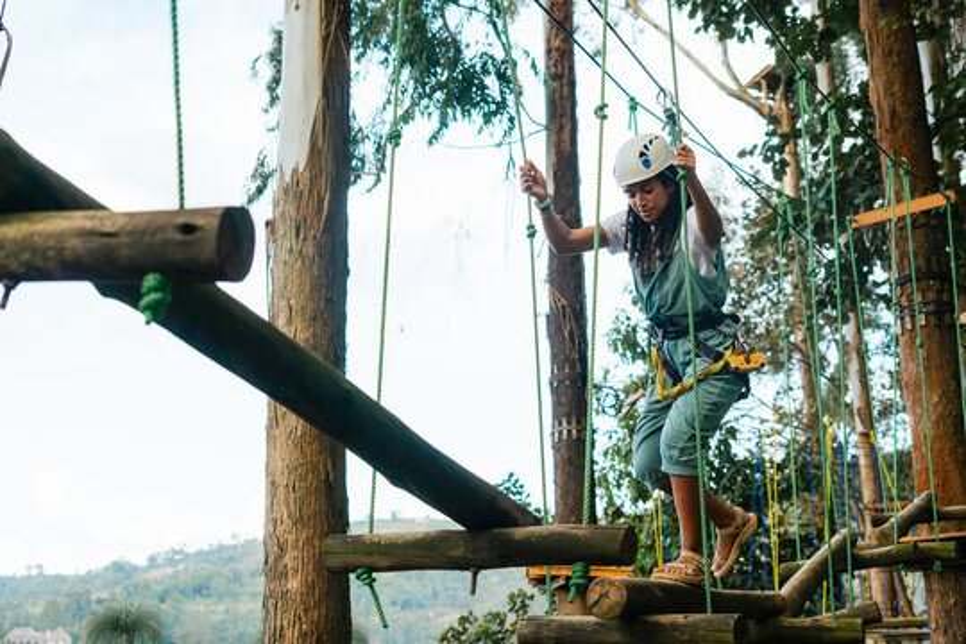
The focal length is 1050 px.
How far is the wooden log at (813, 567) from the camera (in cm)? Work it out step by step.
Opposite edges: (854, 532), (784, 615)
Real span ≈ 39.9 cm
Span in pixels = √((854 − 784)² + (615 − 532)²) = 109 px
Distance = focal length × real span ÷ span in pixels = 1050 × 39.9 ÷ 109 = 384.4 cm
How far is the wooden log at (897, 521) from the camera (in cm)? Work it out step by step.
Opposite edges: (861, 547), (932, 493)
Real span ≈ 40.8 cm
Span in pixels = √((932 − 861)² + (547 − 493)²) = 89 px
Distance = focal length × real span ÷ span in pixels = 1050 × 40.8 ÷ 89 = 481.3 cm
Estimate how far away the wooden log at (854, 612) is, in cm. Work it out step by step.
Opposite edges: (821, 617), (879, 607)
Real span ≈ 22.8 cm
Span in pixels = √((879 − 821)² + (617 − 607)²) = 59 px
Distance = focal length × real span ÷ span in pixels = 1050 × 22.8 ÷ 59 = 405.8 cm
